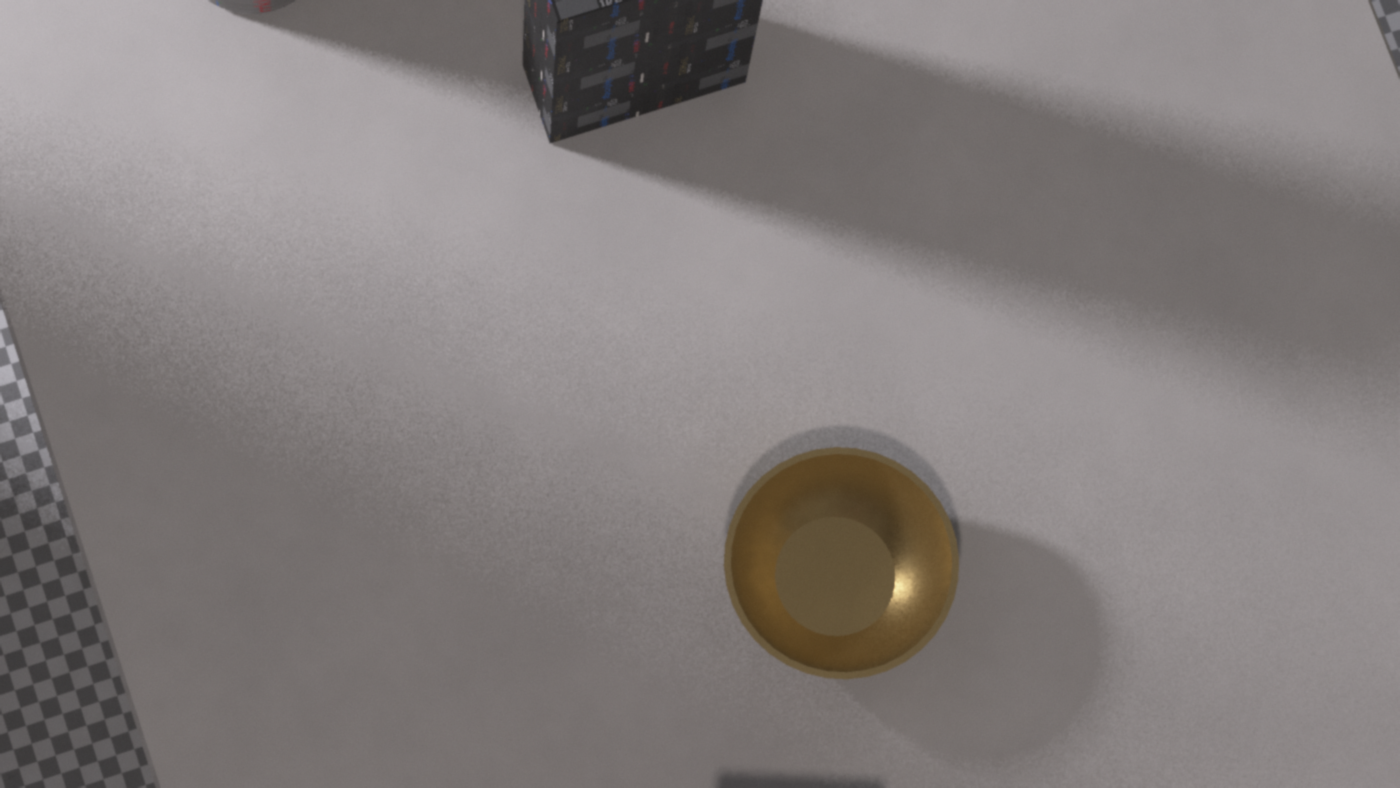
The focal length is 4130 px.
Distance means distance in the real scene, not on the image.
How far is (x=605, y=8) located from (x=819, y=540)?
0.264 meters

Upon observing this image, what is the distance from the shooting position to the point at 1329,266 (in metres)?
1.806

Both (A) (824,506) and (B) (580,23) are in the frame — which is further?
(A) (824,506)

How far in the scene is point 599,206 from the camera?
179.5 centimetres

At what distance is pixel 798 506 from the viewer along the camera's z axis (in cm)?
176.0

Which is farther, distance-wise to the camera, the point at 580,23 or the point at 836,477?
the point at 836,477

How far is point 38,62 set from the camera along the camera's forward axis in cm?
179.7

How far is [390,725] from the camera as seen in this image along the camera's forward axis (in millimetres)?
1740

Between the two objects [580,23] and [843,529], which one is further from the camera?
[843,529]

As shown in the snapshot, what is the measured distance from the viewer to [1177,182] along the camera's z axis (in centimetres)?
181.1

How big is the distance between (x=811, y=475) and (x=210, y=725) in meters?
0.274

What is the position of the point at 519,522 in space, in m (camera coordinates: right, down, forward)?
(-0.077, 0.055, 1.762)

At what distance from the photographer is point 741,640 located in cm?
175.6

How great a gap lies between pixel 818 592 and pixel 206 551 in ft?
0.854

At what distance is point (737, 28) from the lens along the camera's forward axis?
1.727m

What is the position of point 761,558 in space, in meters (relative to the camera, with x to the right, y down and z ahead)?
(0.026, 0.070, 1.754)
